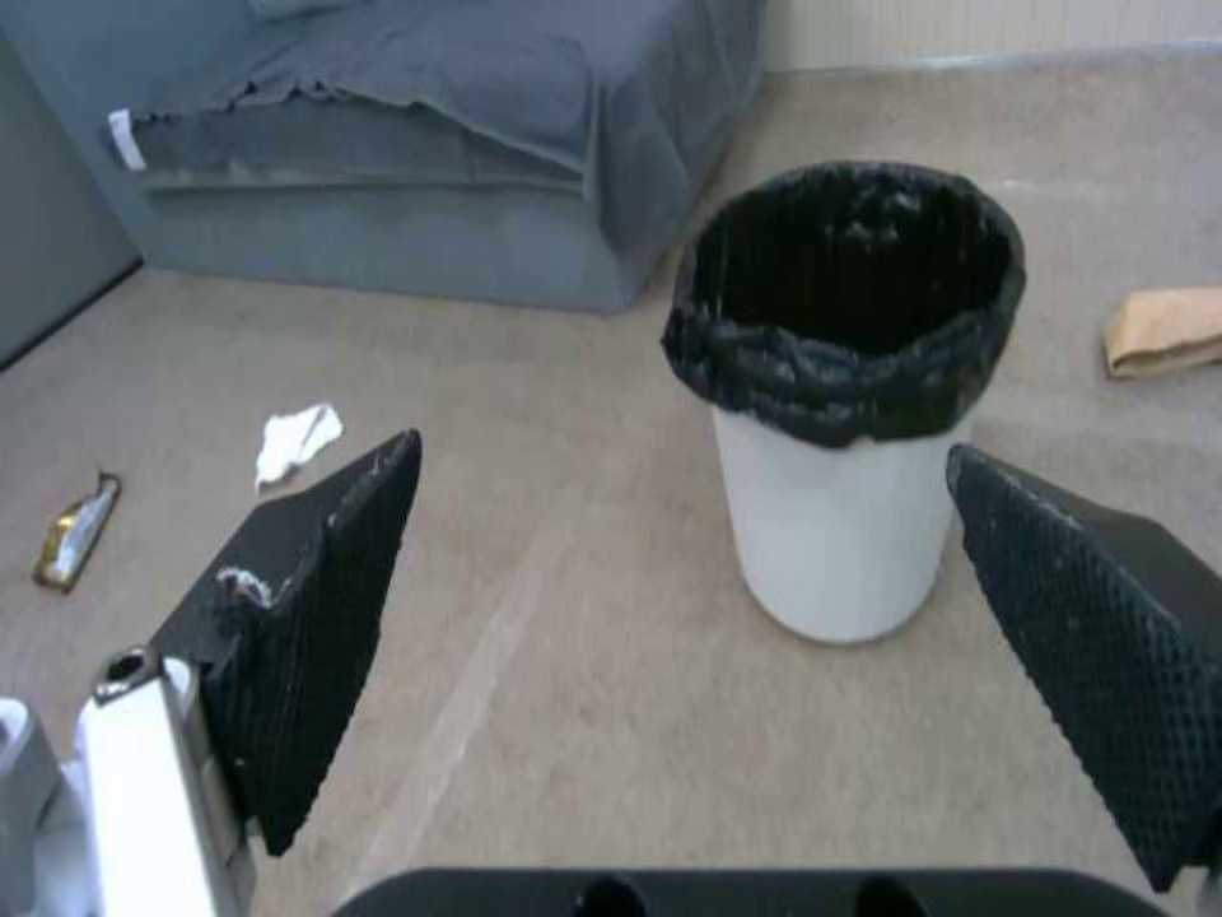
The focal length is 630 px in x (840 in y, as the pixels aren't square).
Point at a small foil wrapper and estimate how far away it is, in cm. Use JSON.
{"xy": [75, 533], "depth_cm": 94.4}
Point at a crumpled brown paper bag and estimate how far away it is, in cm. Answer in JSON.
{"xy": [1164, 330], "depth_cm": 67.7}
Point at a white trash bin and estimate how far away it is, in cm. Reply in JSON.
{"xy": [834, 541], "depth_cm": 50.9}
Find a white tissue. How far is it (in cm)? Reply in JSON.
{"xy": [297, 441], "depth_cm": 97.5}
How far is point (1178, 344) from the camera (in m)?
0.67
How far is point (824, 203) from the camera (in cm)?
58.0
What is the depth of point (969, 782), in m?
0.49
